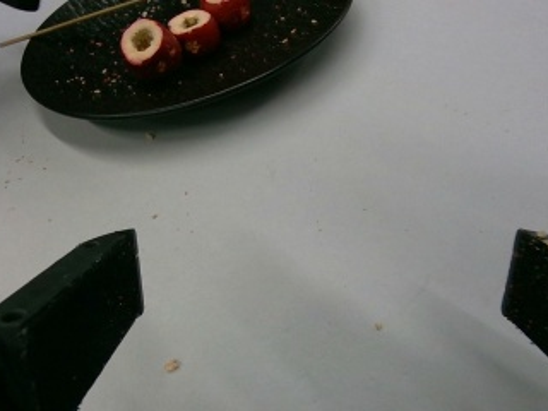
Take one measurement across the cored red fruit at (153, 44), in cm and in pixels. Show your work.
Physical span ≈ 2.7 cm
Edge pixels: (125, 59), (172, 36)
Apparent span = √((172 − 125)² + (59 − 36)²) = 52 px
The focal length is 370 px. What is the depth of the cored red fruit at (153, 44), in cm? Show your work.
Depth = focal length × physical span / apparent span = 370 × 2.7 / 52 = 19.2 cm
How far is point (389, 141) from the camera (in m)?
0.167
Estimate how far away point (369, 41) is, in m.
0.216
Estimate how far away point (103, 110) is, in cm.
18.2
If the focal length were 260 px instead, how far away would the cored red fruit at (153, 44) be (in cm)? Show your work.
Depth = focal length × physical span / apparent span = 260 × 2.7 / 52 = 13.5 cm
